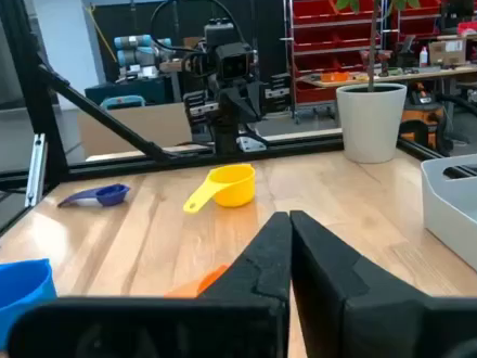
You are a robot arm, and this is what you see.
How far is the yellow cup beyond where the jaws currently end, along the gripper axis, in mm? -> 383
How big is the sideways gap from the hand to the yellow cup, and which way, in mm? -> 50 to the left
